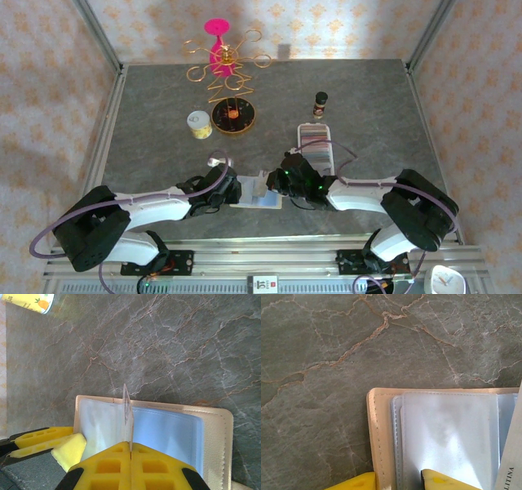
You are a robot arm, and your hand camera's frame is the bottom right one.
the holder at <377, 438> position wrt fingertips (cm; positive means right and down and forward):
(-1.1, -1.9, 0.8)
